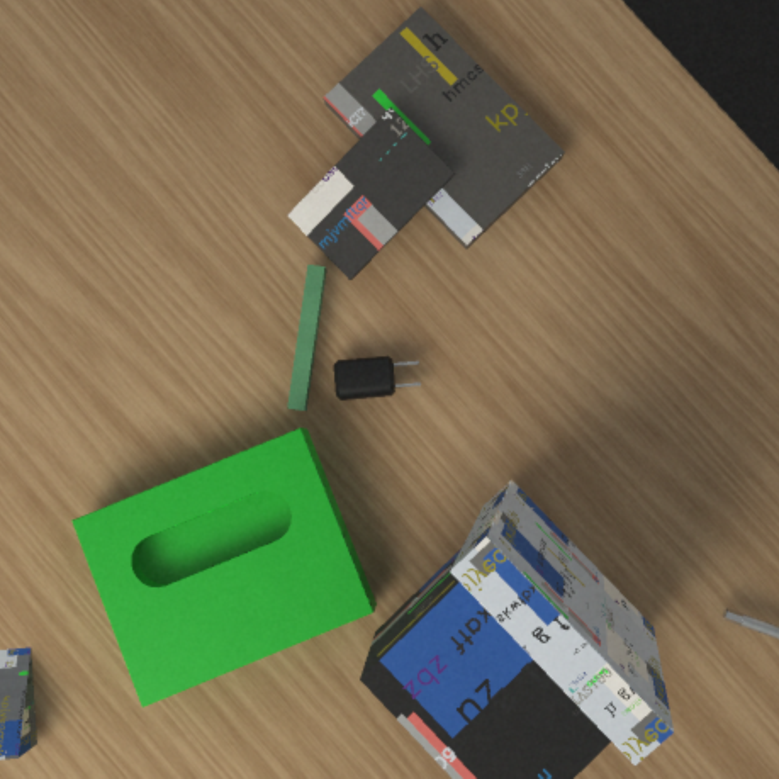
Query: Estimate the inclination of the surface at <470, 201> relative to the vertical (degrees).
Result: around 90 deg
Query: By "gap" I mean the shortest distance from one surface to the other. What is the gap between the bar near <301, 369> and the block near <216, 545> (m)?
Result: around 0.010 meters
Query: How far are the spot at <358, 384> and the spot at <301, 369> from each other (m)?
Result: around 0.036 meters
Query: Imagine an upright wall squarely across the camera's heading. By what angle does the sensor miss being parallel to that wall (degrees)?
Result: around 86 deg
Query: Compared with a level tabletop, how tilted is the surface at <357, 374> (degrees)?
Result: around 3 deg
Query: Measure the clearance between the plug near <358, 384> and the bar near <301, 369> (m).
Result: around 0.013 meters
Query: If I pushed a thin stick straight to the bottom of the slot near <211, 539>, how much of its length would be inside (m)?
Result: around 0.015 meters
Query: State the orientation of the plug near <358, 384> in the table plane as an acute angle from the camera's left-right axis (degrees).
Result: around 5 deg
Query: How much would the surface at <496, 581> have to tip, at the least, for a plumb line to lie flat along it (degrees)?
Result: around 78 deg
